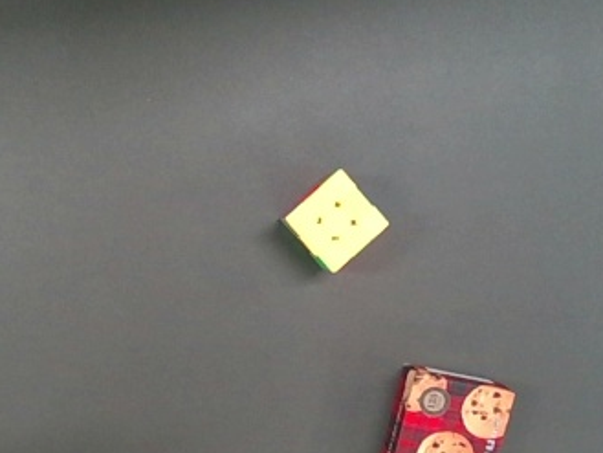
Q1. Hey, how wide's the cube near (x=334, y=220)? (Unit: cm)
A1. 5.7

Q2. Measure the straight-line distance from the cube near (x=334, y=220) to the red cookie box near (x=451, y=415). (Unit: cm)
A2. 18.6

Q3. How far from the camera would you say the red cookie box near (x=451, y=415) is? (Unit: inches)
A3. 22.4

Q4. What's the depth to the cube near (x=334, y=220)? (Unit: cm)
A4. 52.9

